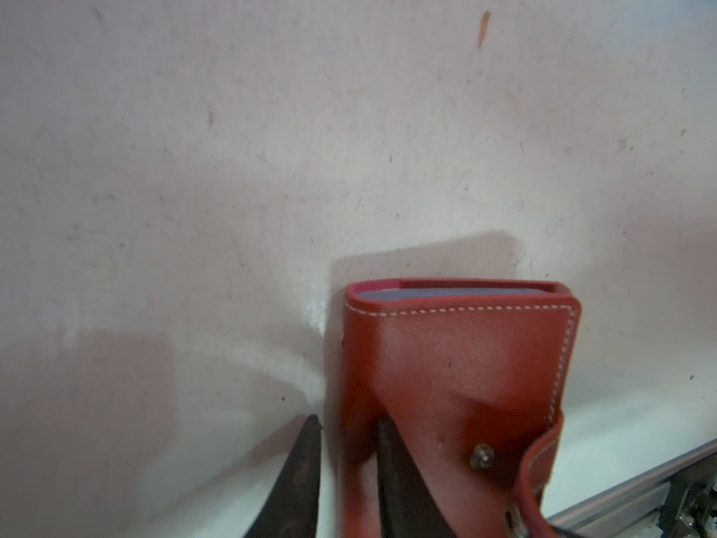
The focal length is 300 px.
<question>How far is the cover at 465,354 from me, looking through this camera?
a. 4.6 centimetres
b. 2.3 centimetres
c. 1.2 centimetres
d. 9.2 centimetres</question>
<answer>d.</answer>
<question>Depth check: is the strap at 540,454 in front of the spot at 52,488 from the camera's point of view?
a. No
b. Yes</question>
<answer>a.</answer>
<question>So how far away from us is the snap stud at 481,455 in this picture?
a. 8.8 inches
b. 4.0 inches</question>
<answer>b.</answer>
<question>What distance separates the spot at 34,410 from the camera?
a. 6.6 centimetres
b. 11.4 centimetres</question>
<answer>a.</answer>
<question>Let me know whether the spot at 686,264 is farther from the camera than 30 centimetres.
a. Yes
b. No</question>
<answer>b.</answer>
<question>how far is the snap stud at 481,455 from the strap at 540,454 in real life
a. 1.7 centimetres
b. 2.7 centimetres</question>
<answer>a.</answer>
